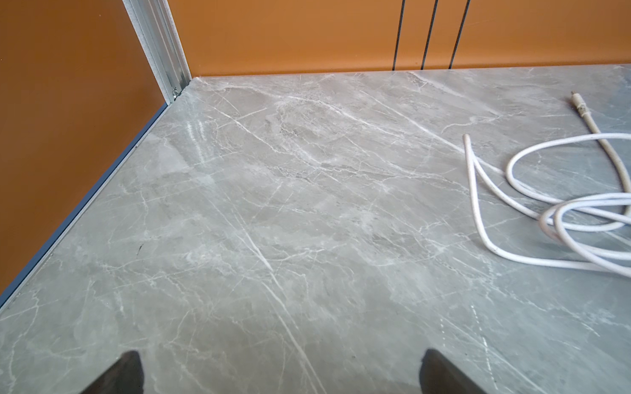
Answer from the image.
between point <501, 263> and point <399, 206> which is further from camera Point <399, 206>.
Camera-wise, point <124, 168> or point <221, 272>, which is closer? Point <221, 272>.
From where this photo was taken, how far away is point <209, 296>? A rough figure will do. 0.18 m.
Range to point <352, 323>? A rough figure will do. 0.17 m.
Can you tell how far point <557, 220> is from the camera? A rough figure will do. 0.19 m.
